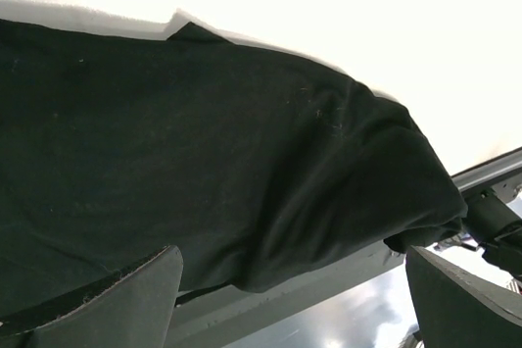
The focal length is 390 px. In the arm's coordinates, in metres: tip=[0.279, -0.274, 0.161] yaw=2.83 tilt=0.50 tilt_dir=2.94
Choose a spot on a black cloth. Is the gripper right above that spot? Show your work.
Black cloth: pixel (253, 159)
Spot straight below the gripper: (188, 92)
Error right in the picture ~ 0.035 m
Error up in the picture ~ -0.063 m
Picture right, in the arm's axes = (cos(yaw), sin(yaw)) = (cos(2.83), sin(2.83)) = (-0.952, 0.307)
Picture up, in the arm's axes = (-sin(yaw), cos(yaw)) = (-0.307, -0.952)
Move = error right * picture right + error up * picture up = 0.035 * (-0.952, 0.307) + (-0.063) * (-0.307, -0.952) = (-0.014, 0.071) m
Target = tip + move = (0.279, -0.274) + (-0.014, 0.071) = (0.265, -0.203) m
Distance to move = sqrt((-0.014)**2 + 0.071**2) = 0.072 m
Lined up (within 0.02 m)? 0.072 >= 0.02, so no
